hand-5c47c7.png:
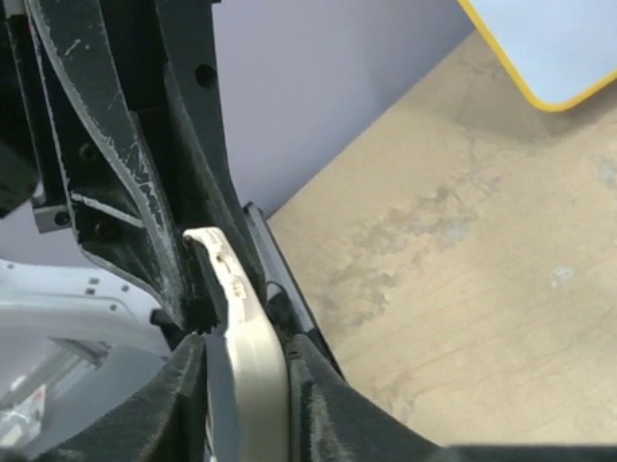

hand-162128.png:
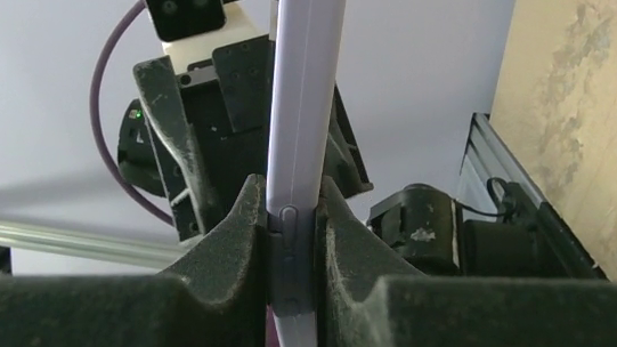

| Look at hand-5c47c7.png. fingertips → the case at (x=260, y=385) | 29 millimeters |
